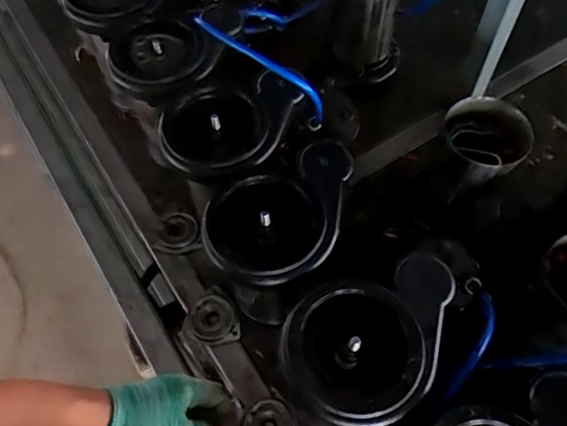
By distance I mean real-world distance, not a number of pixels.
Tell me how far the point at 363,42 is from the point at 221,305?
439mm

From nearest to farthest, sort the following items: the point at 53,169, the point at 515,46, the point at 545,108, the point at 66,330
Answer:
the point at 53,169 < the point at 545,108 < the point at 515,46 < the point at 66,330

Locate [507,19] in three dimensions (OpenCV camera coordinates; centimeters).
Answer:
(27.2, -23.6, 62.0)

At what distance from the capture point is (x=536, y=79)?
0.811m

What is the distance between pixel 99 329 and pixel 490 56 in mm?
1396

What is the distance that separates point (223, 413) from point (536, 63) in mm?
713

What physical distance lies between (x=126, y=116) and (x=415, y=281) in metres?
0.525

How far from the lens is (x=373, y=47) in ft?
2.491

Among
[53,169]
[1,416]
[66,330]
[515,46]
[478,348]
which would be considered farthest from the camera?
[66,330]

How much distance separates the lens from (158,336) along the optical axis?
2.005 ft

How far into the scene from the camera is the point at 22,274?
153.9 centimetres

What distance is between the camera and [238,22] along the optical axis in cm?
63.0

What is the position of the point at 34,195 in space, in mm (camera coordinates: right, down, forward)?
(-767, -54, 1572)

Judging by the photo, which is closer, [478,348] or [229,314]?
[478,348]

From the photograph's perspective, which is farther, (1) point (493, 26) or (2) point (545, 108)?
(2) point (545, 108)

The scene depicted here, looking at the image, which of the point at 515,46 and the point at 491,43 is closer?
the point at 491,43

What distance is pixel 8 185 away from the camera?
1617 millimetres

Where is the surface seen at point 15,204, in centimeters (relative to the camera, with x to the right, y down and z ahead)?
(-83.1, -2.5, 158.5)

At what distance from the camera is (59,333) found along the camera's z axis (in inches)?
62.16

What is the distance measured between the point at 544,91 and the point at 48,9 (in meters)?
0.810

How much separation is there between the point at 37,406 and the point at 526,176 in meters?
0.650

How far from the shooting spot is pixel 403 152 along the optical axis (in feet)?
2.486

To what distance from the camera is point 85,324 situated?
1598 millimetres
